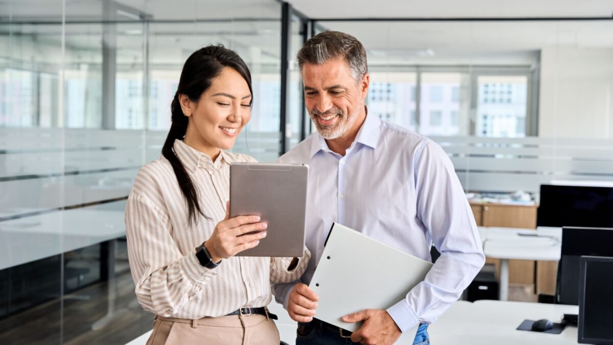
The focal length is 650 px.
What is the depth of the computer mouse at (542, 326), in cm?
294.9
